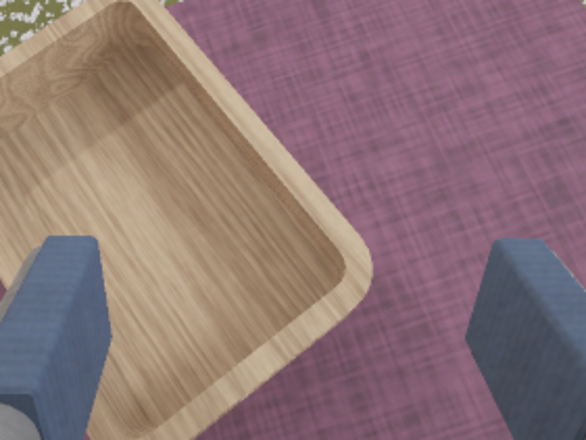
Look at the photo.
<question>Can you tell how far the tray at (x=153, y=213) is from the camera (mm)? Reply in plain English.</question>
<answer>Estimated at 189 mm.</answer>
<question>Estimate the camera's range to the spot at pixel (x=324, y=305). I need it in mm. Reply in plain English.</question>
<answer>Maybe 151 mm.</answer>
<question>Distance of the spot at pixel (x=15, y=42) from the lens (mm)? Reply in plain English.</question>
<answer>Roughly 212 mm.</answer>
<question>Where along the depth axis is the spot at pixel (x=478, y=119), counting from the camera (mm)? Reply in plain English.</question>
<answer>That's 199 mm.</answer>
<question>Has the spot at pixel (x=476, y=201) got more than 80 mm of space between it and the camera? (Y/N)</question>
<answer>Y</answer>
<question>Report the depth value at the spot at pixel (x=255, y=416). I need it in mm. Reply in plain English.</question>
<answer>The depth is 174 mm.</answer>
